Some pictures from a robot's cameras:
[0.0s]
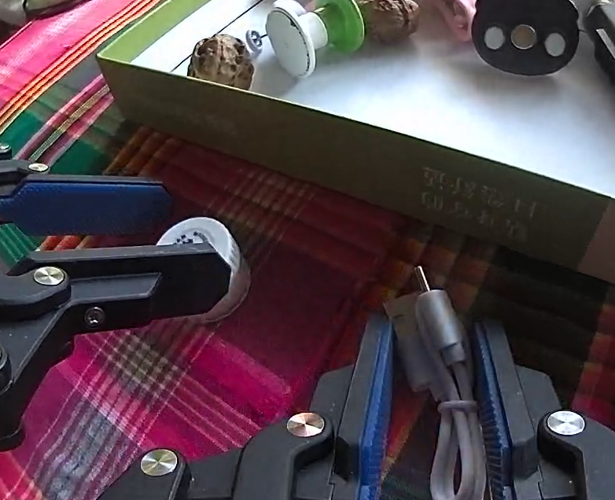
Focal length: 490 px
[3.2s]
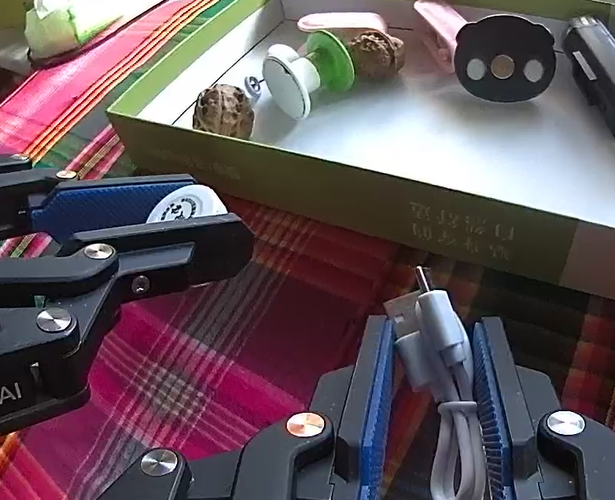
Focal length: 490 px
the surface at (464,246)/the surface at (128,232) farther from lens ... the surface at (464,246)
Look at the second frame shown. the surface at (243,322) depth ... 16.9 cm
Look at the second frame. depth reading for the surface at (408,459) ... 12.6 cm
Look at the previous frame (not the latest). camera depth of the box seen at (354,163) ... 14.4 cm
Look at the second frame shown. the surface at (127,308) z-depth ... 18.6 cm
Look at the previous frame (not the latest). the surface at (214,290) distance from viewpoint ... 12.6 cm
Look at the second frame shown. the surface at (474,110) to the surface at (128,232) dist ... 15.7 cm
